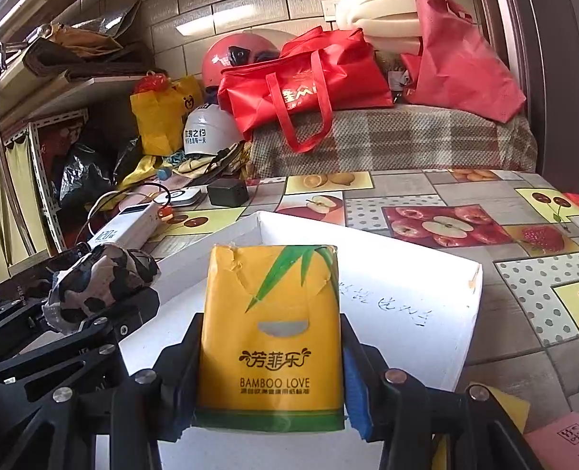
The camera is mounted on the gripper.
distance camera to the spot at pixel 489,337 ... 0.18 m
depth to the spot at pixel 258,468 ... 0.12 m
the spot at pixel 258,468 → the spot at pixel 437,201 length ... 0.42 m
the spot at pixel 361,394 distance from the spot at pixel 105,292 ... 0.13 m
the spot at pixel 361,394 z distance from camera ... 0.07 m
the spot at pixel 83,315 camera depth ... 0.12 m
